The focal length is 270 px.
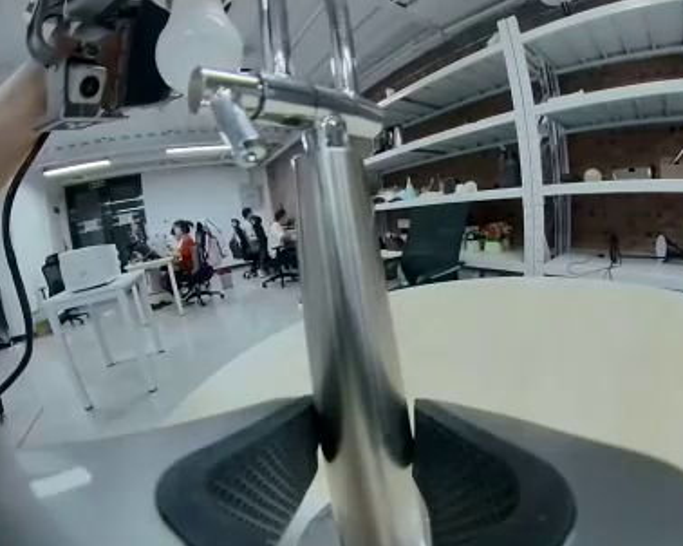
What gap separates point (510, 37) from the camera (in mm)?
944

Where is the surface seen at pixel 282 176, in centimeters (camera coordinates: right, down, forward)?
(-108.9, -176.3, 481.7)

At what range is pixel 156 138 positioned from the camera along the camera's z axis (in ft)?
13.186

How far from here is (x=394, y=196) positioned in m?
2.166

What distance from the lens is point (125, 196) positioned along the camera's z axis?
4866 mm

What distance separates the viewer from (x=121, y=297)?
147.1cm

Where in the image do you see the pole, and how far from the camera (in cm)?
[347, 353], 9.1 cm

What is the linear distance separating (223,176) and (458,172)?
4.575 m

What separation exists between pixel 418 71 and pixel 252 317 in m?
2.981

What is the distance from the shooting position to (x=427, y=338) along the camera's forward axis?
427 mm

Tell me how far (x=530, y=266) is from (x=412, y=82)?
2.143 m

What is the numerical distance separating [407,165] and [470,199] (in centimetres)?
121.3

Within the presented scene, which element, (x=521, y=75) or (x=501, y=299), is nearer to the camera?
(x=501, y=299)

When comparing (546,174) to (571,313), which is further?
(546,174)

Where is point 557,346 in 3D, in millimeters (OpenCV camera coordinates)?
(313, 109, 323)

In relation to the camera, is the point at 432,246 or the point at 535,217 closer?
the point at 535,217

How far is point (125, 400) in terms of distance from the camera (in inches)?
58.01

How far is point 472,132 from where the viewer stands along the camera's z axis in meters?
1.353
